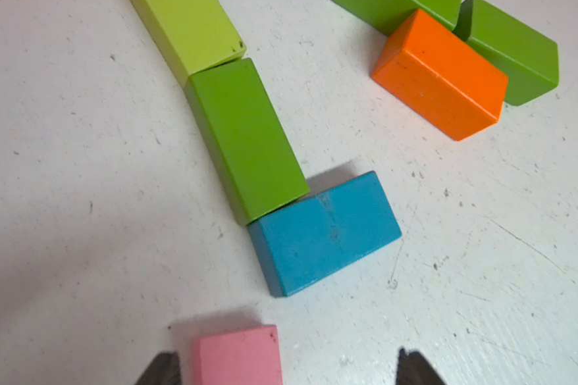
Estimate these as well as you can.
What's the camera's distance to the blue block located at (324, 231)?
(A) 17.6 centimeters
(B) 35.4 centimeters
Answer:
A
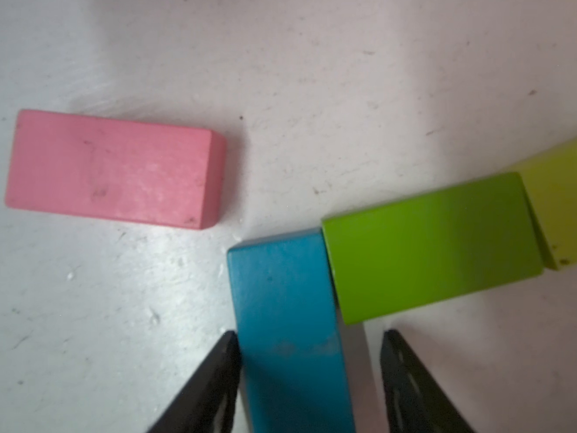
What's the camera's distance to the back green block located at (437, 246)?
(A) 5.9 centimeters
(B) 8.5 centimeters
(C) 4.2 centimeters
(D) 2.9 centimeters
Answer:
B
